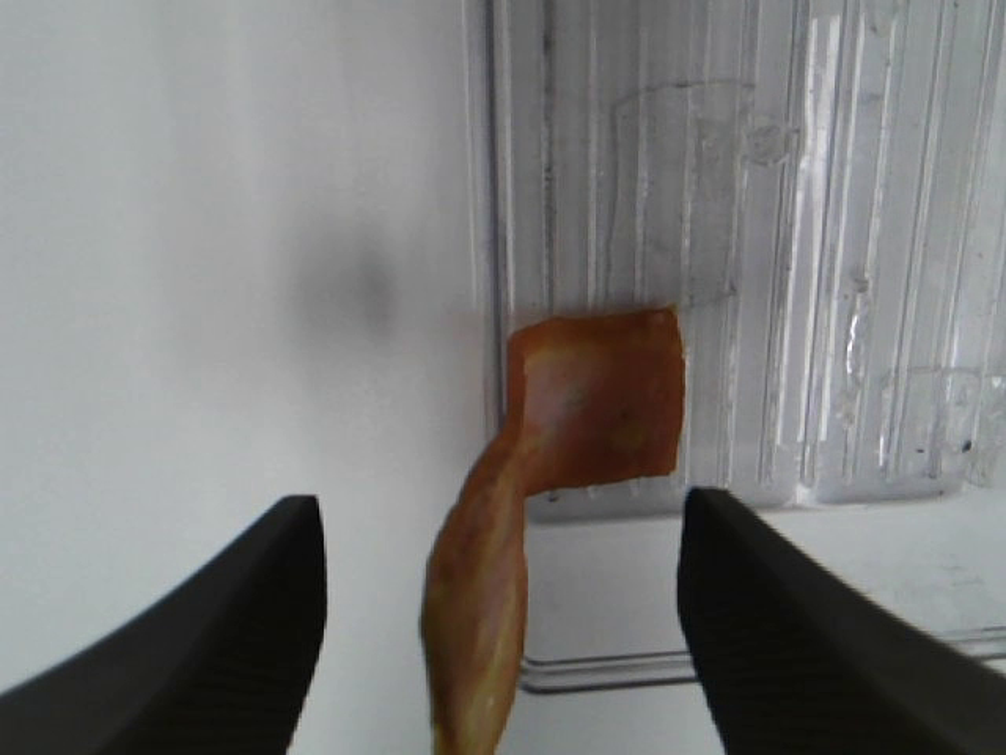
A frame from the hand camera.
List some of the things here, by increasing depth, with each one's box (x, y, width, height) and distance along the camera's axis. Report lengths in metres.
1. clear plastic tray: [490, 0, 516, 689]; 0.180 m
2. orange-brown flat piece: [421, 308, 263, 447]; 0.184 m

